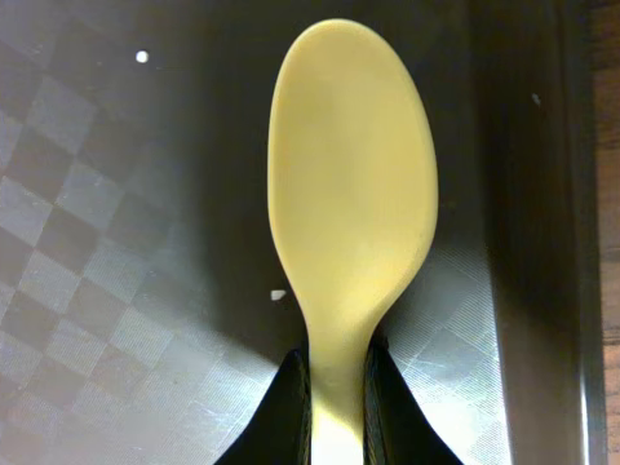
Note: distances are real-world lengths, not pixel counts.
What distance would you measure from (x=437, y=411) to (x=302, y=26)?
89 mm

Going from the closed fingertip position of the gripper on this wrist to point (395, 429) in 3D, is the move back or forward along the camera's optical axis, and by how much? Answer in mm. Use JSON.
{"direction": "back", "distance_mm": 35}

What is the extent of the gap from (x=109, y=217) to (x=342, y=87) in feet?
0.19

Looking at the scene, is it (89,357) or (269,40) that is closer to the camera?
(269,40)

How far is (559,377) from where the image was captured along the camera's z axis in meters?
0.09

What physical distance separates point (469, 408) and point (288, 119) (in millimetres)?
77

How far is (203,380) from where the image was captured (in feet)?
0.34

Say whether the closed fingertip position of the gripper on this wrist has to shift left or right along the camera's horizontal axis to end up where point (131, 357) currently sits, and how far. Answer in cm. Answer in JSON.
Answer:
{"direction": "left", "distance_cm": 4.7}

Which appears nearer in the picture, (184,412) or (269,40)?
(269,40)

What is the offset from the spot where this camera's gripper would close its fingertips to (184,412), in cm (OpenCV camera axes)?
(-3.6, 1.1, 1.2)

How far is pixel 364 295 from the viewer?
0.08 metres

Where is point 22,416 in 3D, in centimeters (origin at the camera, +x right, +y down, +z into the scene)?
(-7.6, 4.9, 11.3)

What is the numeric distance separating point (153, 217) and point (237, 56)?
0.04 metres

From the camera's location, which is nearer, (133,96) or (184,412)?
(133,96)

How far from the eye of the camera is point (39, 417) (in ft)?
0.37

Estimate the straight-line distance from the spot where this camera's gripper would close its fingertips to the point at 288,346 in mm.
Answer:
12

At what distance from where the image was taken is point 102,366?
106mm

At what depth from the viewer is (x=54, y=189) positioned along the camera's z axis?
9.4 cm

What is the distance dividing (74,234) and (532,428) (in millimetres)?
114

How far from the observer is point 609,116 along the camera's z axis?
0.08 meters

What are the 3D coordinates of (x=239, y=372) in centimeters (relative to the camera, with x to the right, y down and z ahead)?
(-1.7, 3.4, 10.1)

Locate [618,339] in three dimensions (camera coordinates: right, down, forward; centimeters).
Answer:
(6.8, 2.4, 8.9)

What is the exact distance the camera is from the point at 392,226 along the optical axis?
80mm

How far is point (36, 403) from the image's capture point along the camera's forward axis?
11.1cm

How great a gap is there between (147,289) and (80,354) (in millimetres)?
27
